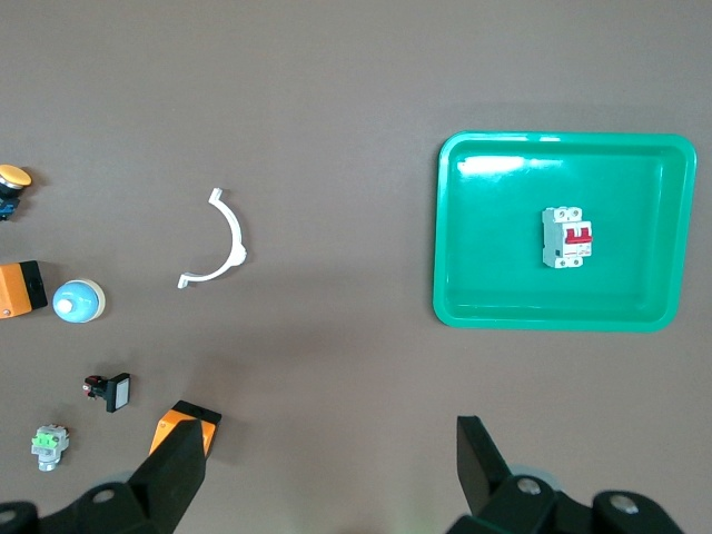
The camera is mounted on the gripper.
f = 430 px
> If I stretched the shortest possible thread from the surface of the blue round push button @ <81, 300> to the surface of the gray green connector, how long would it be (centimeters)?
18.3
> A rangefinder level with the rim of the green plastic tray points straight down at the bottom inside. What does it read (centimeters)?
2.7
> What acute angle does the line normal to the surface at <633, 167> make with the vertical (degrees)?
0
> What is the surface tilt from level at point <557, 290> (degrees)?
1
